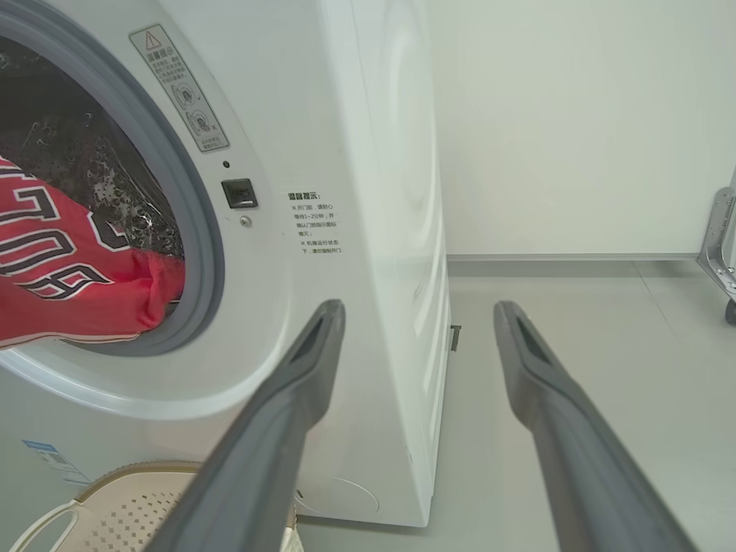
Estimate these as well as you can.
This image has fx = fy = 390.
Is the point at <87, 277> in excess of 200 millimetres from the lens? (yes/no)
yes
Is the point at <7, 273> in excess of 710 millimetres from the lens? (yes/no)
no
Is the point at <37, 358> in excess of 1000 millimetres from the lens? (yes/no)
no
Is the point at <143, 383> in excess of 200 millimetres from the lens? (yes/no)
yes
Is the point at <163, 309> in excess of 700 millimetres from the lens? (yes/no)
no
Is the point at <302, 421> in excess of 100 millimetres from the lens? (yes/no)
no
